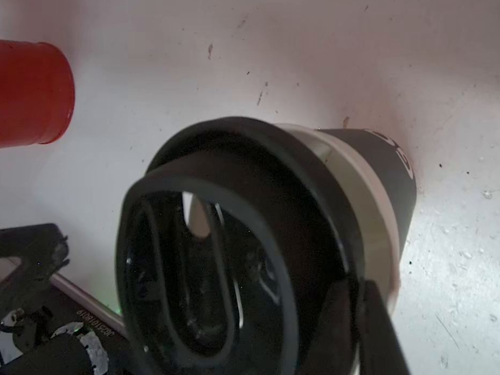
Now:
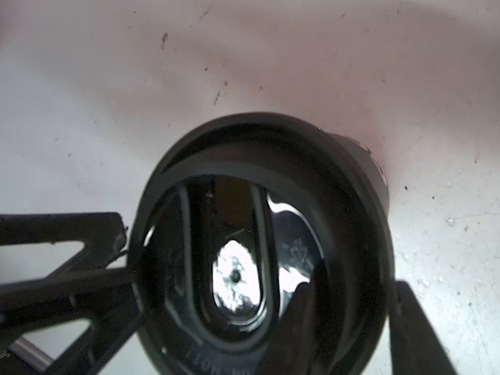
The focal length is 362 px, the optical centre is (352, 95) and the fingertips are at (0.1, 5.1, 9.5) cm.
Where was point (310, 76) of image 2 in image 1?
[340, 69]
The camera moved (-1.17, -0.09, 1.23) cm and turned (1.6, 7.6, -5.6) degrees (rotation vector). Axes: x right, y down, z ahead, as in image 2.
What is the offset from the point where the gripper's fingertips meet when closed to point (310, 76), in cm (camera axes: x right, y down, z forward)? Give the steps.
In image 1: (340, 69)
Lens distortion: small
With the camera's turn undone = (340, 69) rotated by (-1.6, -7.6, 5.6) degrees = (294, 75)
Disparity in x = 294 - 310 = -16 px
Pixels from centre = 294 - 352 = -58 px
Depth = (focal length × move right - pixels from centre × move ahead) / disparity = (362 × (-1.17) - (-58) × 1.23) / (-16) = (-423.54 - (-71.34)) / (-16) = -352.2 / (-16) = 22.0 cm
Right of the camera = (x - centre x) × depth / focal length = (310 - 352) × 22.0 / 362 = -2.6 cm
Down from the camera = (y - centre y) × depth / focal length = (76 - 95) × 22.0 / 362 = -1.2 cm
From the fingertips = (right, down, depth) - fingertips = (-2.6, -1.2, 22.0) - (0.1, 5.1, 9.5) = (-2.7, -6.3, 12.5) cm
If I closed now, would that point be between the fingertips? no
